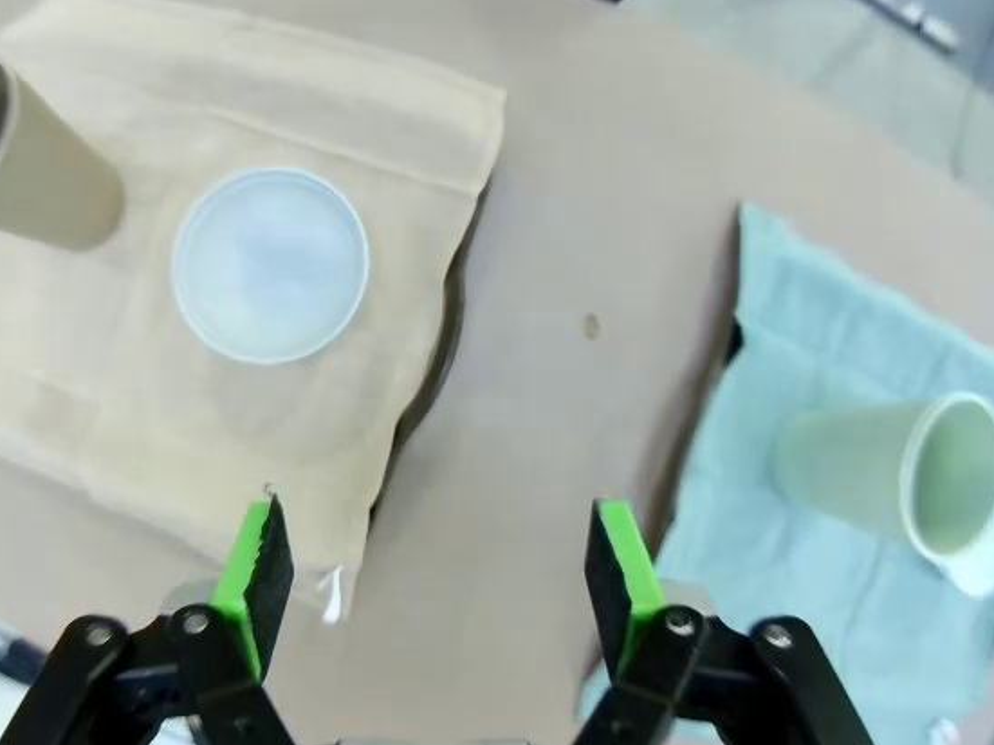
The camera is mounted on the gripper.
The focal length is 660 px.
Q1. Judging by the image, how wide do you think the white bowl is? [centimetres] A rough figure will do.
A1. 12 cm

